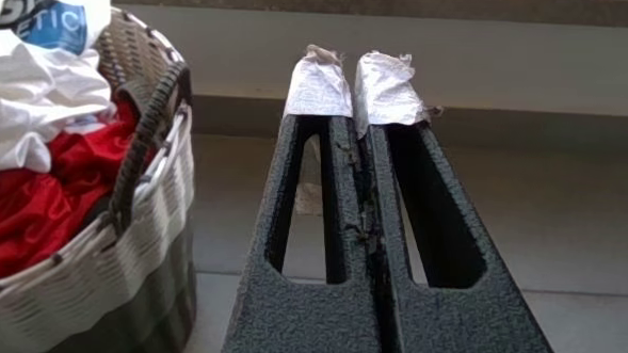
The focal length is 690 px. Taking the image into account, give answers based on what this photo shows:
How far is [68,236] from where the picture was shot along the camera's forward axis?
0.484 m

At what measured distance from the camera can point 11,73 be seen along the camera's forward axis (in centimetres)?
46.5

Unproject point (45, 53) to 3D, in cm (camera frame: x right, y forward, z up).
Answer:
(-20.0, 49.7, 9.1)

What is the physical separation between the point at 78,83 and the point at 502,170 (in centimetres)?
58.6

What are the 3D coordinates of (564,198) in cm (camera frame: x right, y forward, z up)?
(31.5, 88.5, -2.7)

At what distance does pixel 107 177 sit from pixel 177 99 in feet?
0.265

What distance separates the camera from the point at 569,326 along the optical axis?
773 millimetres

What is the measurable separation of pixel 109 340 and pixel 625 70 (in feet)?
2.292

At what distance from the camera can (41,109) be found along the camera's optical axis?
48.3cm

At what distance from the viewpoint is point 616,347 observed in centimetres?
76.1

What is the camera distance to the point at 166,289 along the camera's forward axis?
2.105 feet

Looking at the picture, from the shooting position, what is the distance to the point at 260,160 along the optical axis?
97.7cm

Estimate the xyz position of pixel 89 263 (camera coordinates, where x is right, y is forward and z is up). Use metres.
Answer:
(-0.158, 0.484, -0.061)

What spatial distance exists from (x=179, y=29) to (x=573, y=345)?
1.935 ft

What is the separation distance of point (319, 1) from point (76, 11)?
362mm

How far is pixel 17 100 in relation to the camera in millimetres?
473

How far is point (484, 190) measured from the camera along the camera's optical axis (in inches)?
35.36

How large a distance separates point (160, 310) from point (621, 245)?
1.778ft
